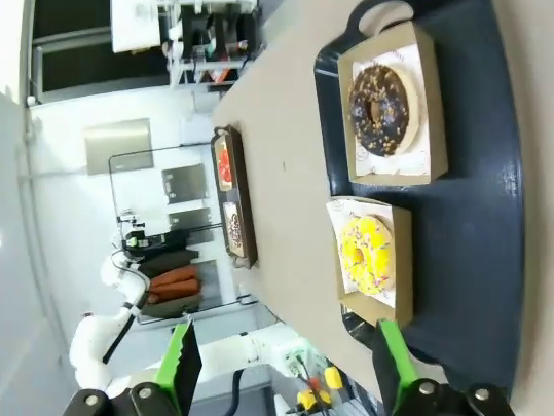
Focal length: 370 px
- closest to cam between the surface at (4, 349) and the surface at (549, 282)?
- the surface at (549, 282)
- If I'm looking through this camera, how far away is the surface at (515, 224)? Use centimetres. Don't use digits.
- twenty-five centimetres
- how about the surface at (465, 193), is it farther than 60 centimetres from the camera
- no
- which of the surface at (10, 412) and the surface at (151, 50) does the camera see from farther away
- the surface at (151, 50)
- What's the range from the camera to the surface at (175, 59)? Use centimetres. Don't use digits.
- three hundred one centimetres
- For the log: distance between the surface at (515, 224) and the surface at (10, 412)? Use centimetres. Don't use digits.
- three hundred thirty-three centimetres
